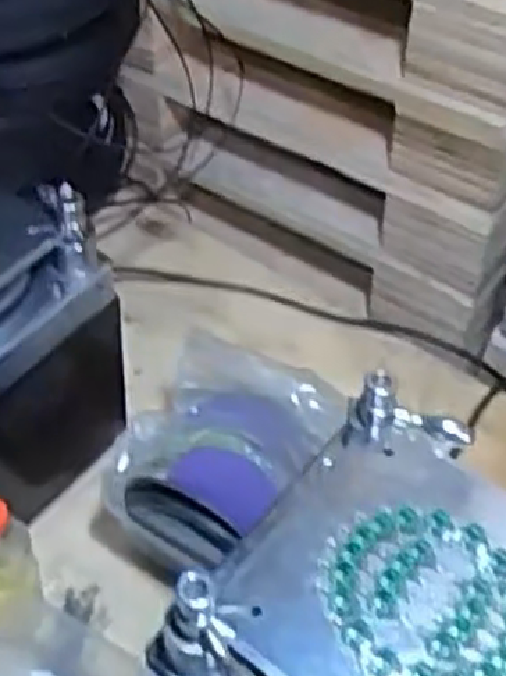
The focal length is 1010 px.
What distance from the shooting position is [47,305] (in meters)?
0.76

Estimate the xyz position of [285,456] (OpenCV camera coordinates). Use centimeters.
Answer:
(2.4, 9.1, 81.9)

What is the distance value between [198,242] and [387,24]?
32.3 centimetres

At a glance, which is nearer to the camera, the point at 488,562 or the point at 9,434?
the point at 488,562

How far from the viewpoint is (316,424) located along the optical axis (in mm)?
809

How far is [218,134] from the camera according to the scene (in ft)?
4.15

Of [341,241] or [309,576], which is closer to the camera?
[309,576]

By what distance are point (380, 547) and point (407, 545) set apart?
15 millimetres

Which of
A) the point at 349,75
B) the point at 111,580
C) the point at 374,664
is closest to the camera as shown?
the point at 374,664

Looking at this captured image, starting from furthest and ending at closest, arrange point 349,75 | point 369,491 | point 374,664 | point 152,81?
point 152,81 > point 349,75 > point 369,491 > point 374,664

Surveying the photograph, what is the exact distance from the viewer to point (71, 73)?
0.99 metres

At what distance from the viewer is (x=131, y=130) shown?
4.217 ft

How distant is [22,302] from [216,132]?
0.59 metres

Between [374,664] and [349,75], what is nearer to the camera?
[374,664]

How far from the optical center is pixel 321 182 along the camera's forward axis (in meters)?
1.23

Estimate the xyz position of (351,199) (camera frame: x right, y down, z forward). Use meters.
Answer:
(0.118, -0.167, 1.221)

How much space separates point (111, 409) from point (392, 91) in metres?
0.44

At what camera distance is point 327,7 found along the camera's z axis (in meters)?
1.12

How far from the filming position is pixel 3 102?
3.156ft

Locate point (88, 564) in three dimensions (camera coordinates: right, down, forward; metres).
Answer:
(-0.141, 0.190, 0.889)

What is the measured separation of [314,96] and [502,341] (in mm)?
340

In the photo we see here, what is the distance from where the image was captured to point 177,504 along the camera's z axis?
0.77 m

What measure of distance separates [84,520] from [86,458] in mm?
53
